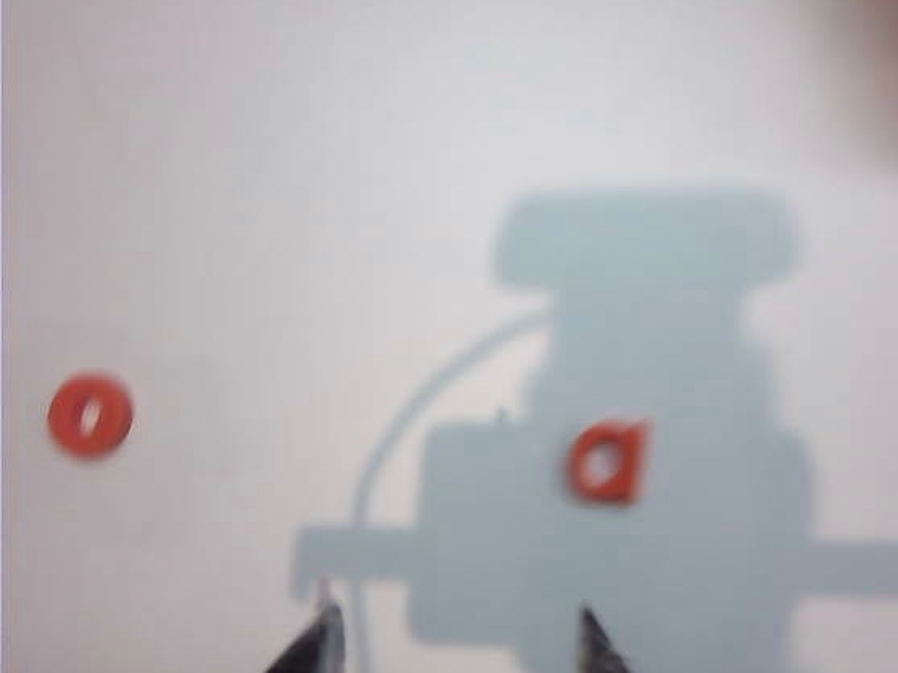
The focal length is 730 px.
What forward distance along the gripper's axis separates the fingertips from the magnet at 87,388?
0.122 m
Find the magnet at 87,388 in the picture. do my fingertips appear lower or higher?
Lower
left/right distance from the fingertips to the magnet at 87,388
Left by 0.129 m
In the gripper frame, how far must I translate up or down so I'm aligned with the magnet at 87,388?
Down by 0.051 m
